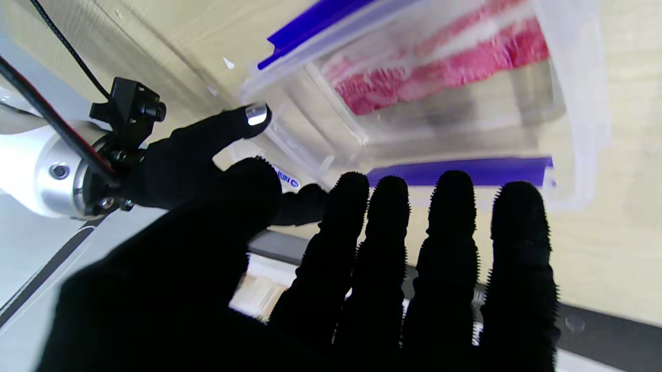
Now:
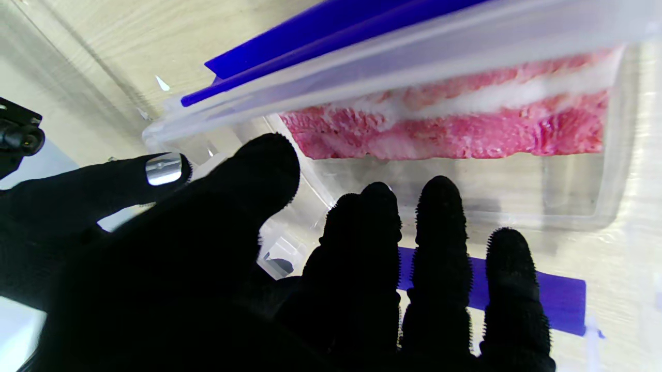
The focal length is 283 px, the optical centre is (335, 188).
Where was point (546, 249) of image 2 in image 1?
[530, 142]
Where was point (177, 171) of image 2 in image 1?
[264, 115]
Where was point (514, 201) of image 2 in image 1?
[499, 106]
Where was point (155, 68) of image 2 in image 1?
[223, 51]
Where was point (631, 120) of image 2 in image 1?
[559, 29]
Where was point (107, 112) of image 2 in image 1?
[182, 95]
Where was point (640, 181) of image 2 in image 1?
[578, 73]
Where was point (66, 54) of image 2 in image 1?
[152, 52]
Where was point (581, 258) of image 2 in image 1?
[556, 145]
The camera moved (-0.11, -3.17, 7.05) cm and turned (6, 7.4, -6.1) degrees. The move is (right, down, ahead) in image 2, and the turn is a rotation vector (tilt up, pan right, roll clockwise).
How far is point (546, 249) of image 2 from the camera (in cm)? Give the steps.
Match in image 1: (530, 142)
Lens distortion: small
With the camera's turn undone = (530, 142) rotated by (-6, -7.4, 6.1) degrees = (481, 192)
Shift in x = 481 - 546 = -65 px
Pixels from centre = 481 - 335 = 146 px
Depth = (focal length * move right - pixels from centre * move ahead) / shift = (283 * (-0.11) - 146 * 7.05) / (-65) = (-31.13 - 1029.3) / (-65) = -1060.43 / (-65) = 16.3 cm
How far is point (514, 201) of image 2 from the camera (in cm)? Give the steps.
Match in image 1: (499, 106)
Lens distortion: small
With the camera's turn undone = (499, 106) rotated by (-6, -7.4, 6.1) degrees = (456, 156)
Shift in x = 456 - 514 = -58 px
Pixels from centre = 456 - 335 = 121 px
Depth = (focal length * move right - pixels from centre * move ahead) / shift = (283 * (-0.11) - 121 * 7.05) / (-58) = (-31.13 - 853.05) / (-58) = -884.18 / (-58) = 15.2 cm
